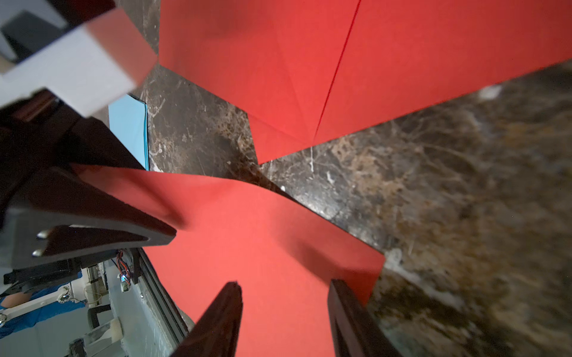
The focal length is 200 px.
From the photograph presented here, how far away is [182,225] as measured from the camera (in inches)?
6.11

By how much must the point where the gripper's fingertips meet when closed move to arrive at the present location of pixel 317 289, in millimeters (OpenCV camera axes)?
(17, 4, 11)

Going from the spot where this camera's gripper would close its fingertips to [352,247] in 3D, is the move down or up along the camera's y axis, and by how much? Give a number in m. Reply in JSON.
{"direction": "up", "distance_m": 0.021}

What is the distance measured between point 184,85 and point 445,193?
7.38 inches

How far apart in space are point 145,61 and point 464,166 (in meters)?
0.125

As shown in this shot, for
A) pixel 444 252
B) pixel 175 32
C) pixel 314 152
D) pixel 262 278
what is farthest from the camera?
pixel 175 32

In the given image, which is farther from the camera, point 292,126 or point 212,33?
point 212,33

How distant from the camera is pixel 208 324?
0.066m

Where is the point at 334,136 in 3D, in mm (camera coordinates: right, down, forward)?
(22, -17, 89)

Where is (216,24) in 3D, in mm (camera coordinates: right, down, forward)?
(-45, -93, 131)

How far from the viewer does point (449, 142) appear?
0.211ft

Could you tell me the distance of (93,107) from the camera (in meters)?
0.076

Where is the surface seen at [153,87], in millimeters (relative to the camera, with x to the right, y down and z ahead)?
(-137, -89, 210)

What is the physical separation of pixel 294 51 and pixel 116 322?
90.2cm

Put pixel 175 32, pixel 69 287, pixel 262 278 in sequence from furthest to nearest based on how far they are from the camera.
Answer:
pixel 69 287
pixel 175 32
pixel 262 278

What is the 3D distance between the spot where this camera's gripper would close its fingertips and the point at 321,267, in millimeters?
21

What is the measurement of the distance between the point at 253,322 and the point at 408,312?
0.111m

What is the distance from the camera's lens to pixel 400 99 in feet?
0.233

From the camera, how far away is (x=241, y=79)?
0.398ft

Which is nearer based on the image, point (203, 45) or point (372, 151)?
point (372, 151)

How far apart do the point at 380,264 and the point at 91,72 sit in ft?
0.414

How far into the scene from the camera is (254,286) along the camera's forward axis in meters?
0.141

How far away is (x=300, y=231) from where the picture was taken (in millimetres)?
108

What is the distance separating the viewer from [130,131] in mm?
282

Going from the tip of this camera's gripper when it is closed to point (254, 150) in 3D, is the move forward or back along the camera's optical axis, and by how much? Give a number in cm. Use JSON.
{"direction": "forward", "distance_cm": 2.9}

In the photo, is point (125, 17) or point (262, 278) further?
point (262, 278)

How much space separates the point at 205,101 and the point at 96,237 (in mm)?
105
